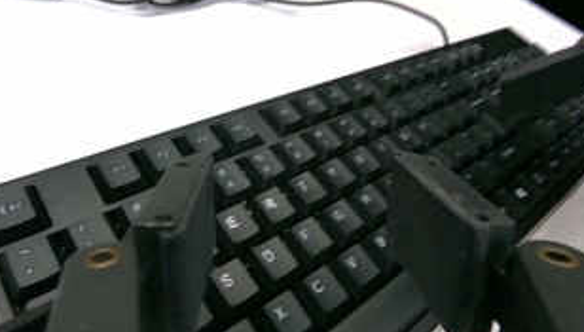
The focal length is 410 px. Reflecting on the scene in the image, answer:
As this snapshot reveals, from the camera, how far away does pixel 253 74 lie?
257 mm

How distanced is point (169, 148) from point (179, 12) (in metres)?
0.15

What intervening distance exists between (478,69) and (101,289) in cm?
30.8

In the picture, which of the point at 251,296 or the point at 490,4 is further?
the point at 490,4

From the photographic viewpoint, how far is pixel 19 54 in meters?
0.21

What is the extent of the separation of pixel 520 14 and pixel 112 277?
537 mm

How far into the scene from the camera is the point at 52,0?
0.800 feet

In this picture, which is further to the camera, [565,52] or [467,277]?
[565,52]

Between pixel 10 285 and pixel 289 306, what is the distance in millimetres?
89

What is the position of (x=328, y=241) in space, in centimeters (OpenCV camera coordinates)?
(1.4, 3.0, 16.6)

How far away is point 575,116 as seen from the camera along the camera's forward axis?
309mm

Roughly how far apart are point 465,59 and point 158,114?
0.744 feet

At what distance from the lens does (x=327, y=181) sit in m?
0.19

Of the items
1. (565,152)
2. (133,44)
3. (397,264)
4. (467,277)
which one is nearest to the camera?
(467,277)

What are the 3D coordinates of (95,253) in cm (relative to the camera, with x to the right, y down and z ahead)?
(-3.4, 1.5, 6.9)

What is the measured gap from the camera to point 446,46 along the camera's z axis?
31.9cm

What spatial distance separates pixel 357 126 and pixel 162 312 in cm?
16.1

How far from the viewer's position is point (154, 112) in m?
0.21

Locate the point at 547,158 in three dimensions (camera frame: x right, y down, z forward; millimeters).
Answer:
(155, -5, 259)

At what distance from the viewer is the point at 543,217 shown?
0.23 meters

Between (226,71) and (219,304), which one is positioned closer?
(219,304)

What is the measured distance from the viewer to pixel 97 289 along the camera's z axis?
0.06 metres

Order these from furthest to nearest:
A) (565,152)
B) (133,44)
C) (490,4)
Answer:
1. (490,4)
2. (565,152)
3. (133,44)
